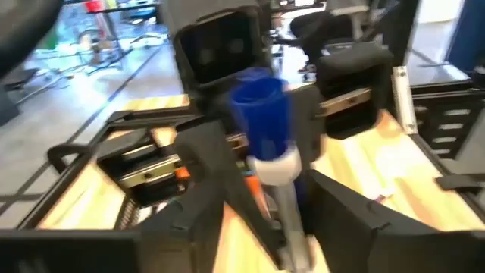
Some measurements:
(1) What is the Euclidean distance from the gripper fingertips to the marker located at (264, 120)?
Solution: About 1.5 inches.
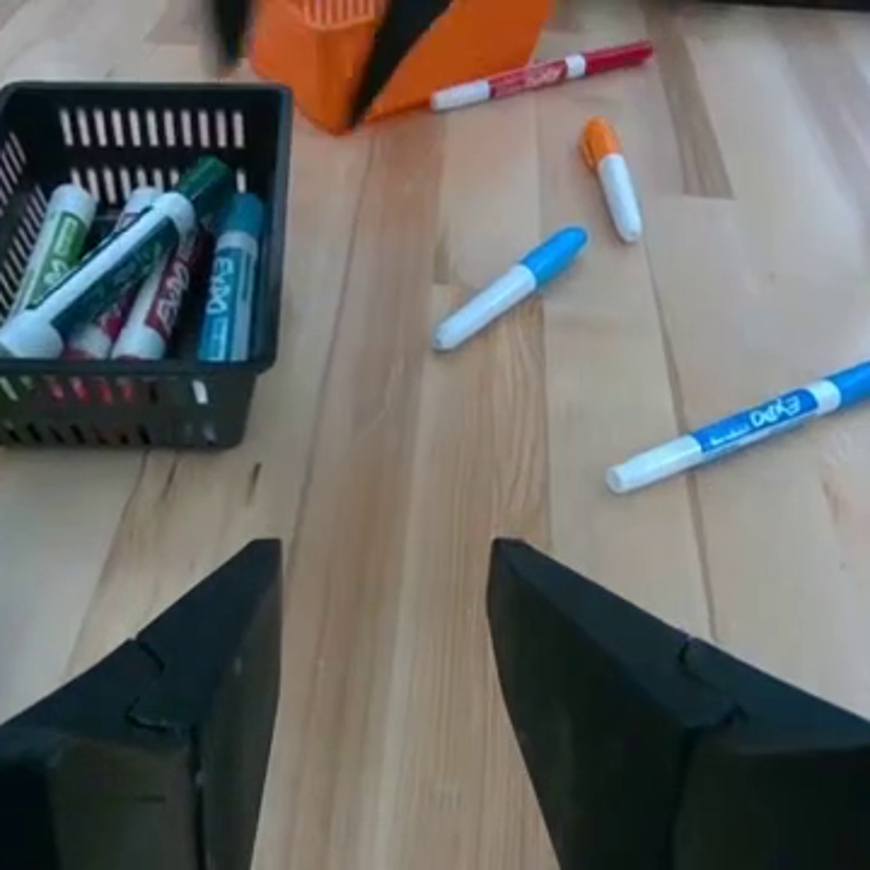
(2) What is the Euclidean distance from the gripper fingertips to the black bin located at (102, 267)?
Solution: About 7.3 inches.
